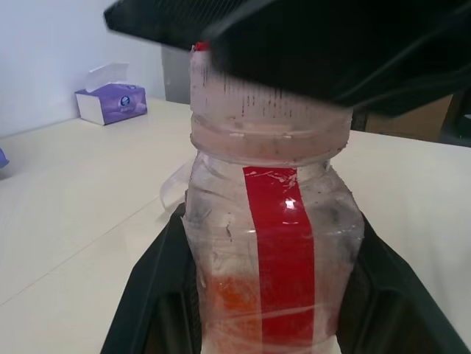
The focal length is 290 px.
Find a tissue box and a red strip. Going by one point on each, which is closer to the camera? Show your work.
Tissue box: pixel (115, 102), depth: about 60.9 cm
Red strip: pixel (285, 240), depth: about 5.7 cm
Comparison: 5.7 < 60.9
Closer: red strip
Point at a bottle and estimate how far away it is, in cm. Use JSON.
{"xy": [283, 191], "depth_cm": 5.9}
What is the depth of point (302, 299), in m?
0.061
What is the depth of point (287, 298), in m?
0.061
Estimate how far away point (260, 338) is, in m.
0.064
